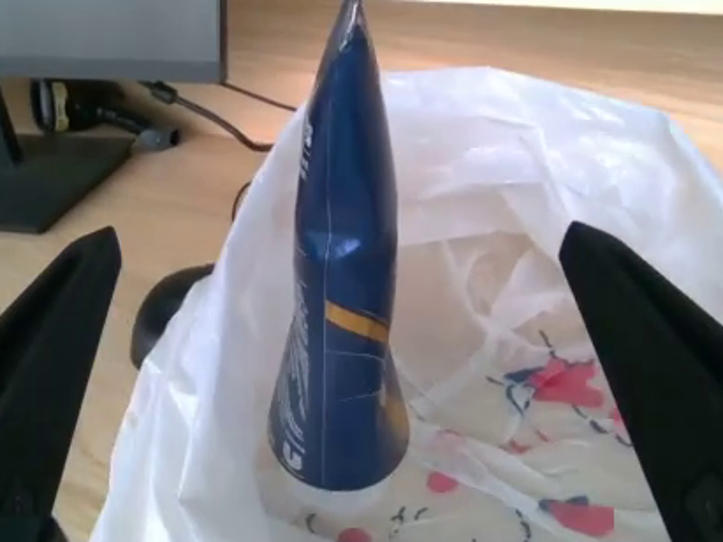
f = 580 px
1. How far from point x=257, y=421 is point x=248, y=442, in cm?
Just about 1.4 centimeters.
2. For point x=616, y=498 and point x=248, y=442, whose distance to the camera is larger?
It would be point x=616, y=498.
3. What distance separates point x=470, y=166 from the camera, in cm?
I'd say 29.5 centimeters.
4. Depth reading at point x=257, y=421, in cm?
Roughly 22.1 centimeters from the viewpoint.
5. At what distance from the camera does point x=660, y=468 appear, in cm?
The depth is 9.4 centimeters.
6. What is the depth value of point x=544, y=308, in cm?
Estimated at 33.7 centimeters.
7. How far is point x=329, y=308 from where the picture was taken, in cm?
The depth is 16.2 centimeters.
